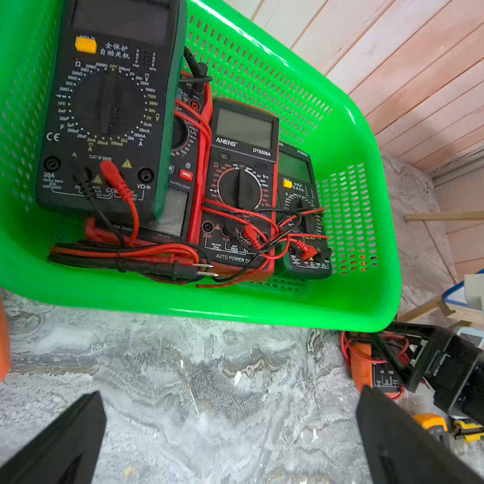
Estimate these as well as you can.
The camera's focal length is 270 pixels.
The distance separating the dark multimeter near (120, 47) from the fingertips is 0.21 meters.
The lateral shift required before the jaws line up with the green basket near (2, 232) is 0.11 meters left.
Only counting the approach direction, the green basket near (2, 232) is forward of the fingertip plane by 0.05 meters.
In image space, the end effector points at the green basket near (2, 232) after moving up.
